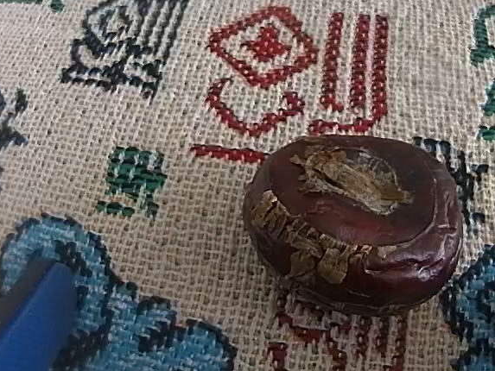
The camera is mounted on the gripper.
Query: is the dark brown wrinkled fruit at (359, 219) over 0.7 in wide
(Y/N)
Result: Y.
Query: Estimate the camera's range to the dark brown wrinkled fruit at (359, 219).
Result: 4 in.
